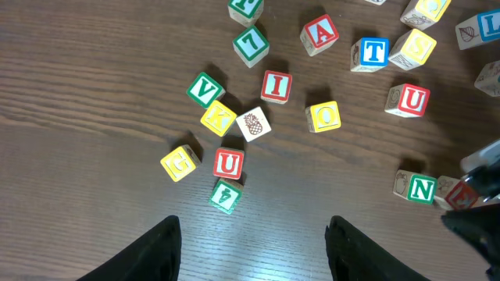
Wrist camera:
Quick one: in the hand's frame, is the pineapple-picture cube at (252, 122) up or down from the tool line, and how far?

Move the gripper 3.2cm down.

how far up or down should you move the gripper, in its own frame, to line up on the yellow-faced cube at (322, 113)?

Shift 2.3cm down.

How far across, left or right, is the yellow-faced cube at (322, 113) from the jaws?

Estimate: 7.7cm to the right.

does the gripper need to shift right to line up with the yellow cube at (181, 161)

No

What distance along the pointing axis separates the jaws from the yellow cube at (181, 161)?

17.2cm more.

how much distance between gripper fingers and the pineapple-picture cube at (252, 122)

Approximately 19.1cm.

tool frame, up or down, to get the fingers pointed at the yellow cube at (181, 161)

Shift down.

